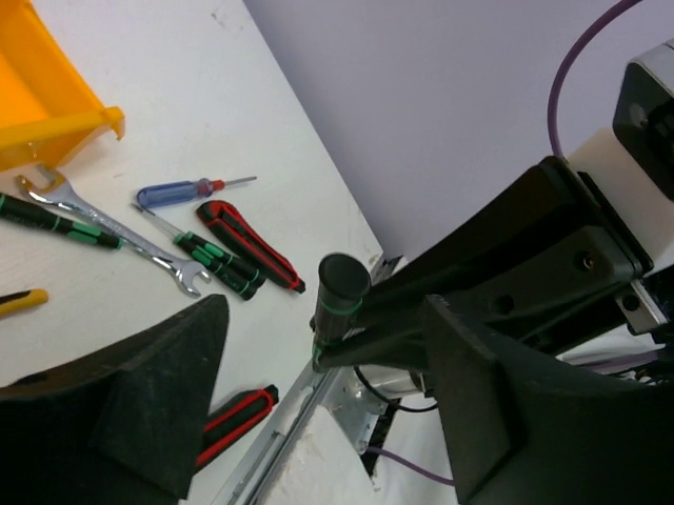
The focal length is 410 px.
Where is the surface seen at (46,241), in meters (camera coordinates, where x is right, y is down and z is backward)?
(-0.215, -0.012, -0.298)

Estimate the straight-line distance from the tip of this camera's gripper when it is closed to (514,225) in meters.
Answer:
0.082

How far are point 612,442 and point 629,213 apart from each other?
0.137m

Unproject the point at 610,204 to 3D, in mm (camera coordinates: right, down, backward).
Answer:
(107, -21, -161)

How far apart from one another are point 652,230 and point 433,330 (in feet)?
0.309

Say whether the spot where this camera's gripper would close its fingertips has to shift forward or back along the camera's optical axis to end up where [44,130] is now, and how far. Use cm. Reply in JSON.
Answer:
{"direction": "forward", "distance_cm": 9.3}

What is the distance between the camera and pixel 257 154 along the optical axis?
0.543 meters

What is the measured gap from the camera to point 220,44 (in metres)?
0.562

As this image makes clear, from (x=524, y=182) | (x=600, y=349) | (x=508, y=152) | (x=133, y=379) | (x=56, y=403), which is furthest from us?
(x=508, y=152)

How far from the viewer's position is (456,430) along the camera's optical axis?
108 millimetres

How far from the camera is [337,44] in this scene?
67.1 centimetres

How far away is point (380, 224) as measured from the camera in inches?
30.52

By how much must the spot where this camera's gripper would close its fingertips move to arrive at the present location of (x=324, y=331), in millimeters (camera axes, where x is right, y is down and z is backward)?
(0, 14, -18)

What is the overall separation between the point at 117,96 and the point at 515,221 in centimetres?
39.4

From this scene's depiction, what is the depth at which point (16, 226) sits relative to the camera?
0.285 meters

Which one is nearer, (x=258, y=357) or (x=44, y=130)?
(x=44, y=130)

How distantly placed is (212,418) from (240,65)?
1.561 feet

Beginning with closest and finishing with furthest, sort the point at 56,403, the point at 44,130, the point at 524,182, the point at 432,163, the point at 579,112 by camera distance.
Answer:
the point at 56,403, the point at 524,182, the point at 44,130, the point at 579,112, the point at 432,163

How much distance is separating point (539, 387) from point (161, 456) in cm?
8.5

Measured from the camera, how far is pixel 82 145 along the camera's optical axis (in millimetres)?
308

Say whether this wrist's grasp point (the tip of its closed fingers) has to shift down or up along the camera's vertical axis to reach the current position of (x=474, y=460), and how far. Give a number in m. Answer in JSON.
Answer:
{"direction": "down", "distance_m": 0.030}

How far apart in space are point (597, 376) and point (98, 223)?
358 mm

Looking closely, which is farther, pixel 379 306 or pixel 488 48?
pixel 488 48

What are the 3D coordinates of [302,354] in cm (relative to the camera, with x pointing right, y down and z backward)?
(-4.4, 11.2, -48.1)

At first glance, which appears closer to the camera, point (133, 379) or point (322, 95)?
point (133, 379)

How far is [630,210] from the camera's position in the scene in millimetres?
156

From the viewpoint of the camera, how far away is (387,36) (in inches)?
25.25
